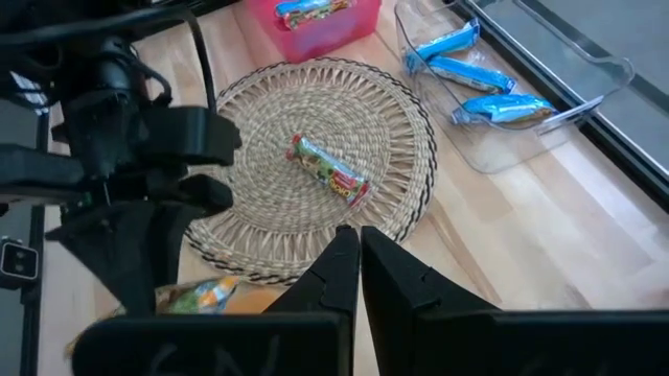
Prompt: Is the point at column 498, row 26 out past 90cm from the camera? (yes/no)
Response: no

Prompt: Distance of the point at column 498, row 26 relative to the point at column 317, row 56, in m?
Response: It's about 0.290m.

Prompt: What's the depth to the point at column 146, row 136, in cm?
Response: 22.1cm, roughly.

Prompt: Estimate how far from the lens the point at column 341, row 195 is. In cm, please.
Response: The point at column 341, row 195 sits about 43.4cm away.

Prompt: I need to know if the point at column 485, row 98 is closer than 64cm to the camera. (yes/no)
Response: yes

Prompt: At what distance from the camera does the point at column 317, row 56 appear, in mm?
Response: Maybe 571mm.

